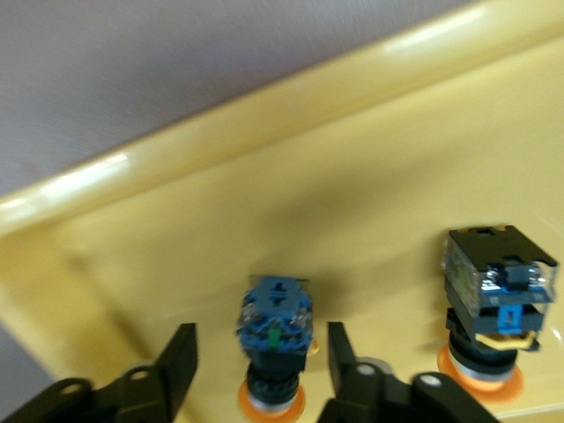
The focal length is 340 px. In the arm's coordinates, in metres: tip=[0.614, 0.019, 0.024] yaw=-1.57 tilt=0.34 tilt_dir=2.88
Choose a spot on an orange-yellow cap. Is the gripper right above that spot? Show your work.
Orange-yellow cap: pixel (274, 346)
Going straight down, the gripper lands at: (261, 337)
Gap right in the image ~ 0.007 m
Gap up in the image ~ -0.004 m
Image right, in the arm's axes = (cos(yaw), sin(yaw)) = (cos(-1.57), sin(-1.57)) = (0.001, -1.000)
Image up, in the arm's axes = (-sin(yaw), cos(yaw)) = (1.000, 0.001)
Move = gap right * image right + gap up * image up = 0.007 * (0.001, -1.000) + (-0.004) * (1.000, 0.001) = (-0.004, -0.007) m
Goal = tip + move = (0.614, 0.019) + (-0.004, -0.007) = (0.610, 0.012) m
Length of the move = sqrt((-0.004)**2 + (-0.007)**2) = 0.008 m
Lined up (within 0.02 m)? 0.008 < 0.02, so yes
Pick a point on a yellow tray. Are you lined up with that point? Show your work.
Yellow tray: pixel (264, 120)
Going straight down, the gripper lands at: (261, 337)
Gap right in the image ~ 0.005 m
Gap up in the image ~ 0.101 m
Image right, in the arm's axes = (cos(yaw), sin(yaw)) = (cos(-1.57), sin(-1.57)) = (0.001, -1.000)
Image up, in the arm's axes = (-sin(yaw), cos(yaw)) = (1.000, 0.001)
Move = gap right * image right + gap up * image up = 0.005 * (0.001, -1.000) + 0.101 * (1.000, 0.001) = (0.101, -0.005) m
Goal = tip + move = (0.614, 0.019) + (0.101, -0.005) = (0.715, 0.014) m
Length of the move = sqrt(0.101**2 + (-0.005)**2) = 0.101 m
Lined up (within 0.02 m)? 0.101 >= 0.02, so no
